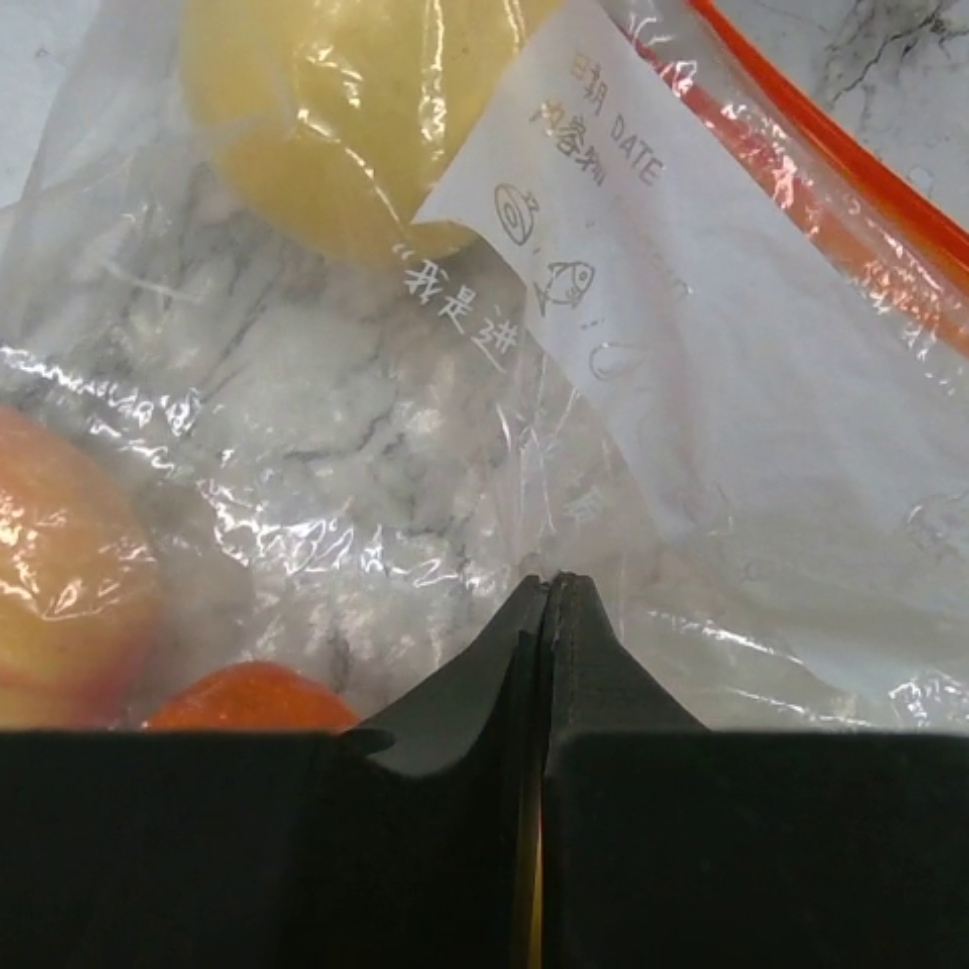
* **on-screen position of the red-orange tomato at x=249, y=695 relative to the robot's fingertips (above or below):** below
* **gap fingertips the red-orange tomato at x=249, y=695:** 2.2 in
